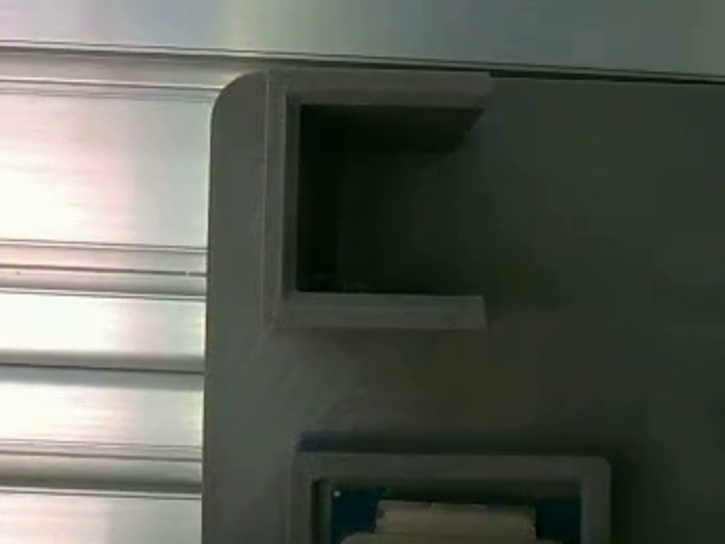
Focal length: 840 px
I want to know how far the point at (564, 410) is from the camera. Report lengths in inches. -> Approx. 6.3 inches.
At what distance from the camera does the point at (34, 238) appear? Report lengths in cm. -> Approx. 16.5 centimetres.
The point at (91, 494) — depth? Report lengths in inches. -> Approx. 6.5 inches.
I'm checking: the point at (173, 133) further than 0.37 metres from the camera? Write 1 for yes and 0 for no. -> 0
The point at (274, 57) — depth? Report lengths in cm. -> Approx. 16.6 centimetres.
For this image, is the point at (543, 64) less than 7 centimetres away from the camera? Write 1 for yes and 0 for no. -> 0
